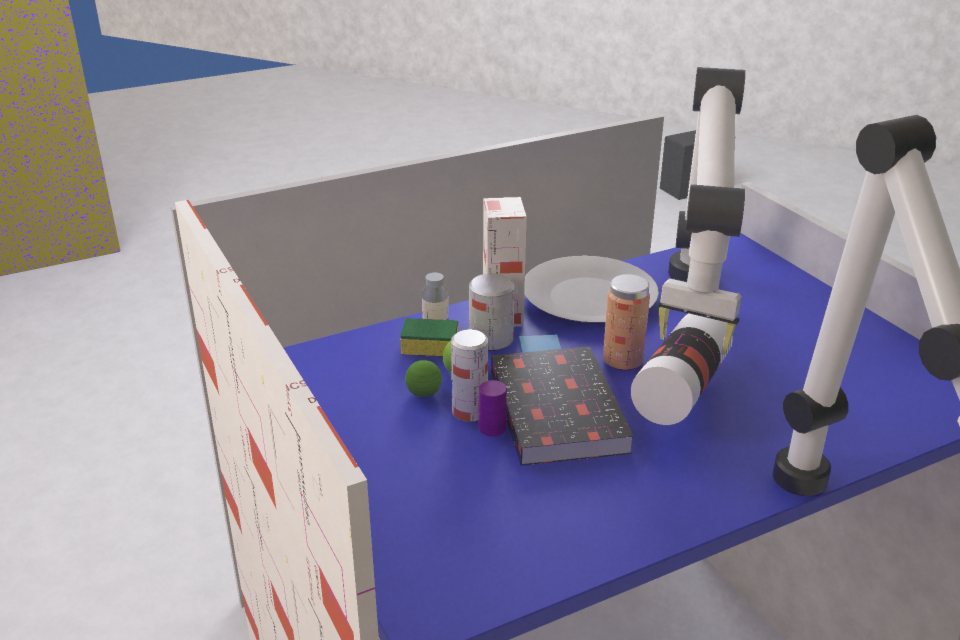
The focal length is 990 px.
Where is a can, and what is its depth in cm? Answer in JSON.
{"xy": [492, 309], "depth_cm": 158.8}
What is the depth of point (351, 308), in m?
2.04
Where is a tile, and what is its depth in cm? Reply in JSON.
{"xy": [539, 343], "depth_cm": 164.8}
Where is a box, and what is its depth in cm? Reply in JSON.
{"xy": [506, 245], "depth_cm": 161.6}
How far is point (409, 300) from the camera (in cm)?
209.5
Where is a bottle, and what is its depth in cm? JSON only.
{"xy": [435, 298], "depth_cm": 165.6}
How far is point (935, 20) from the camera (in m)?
4.31
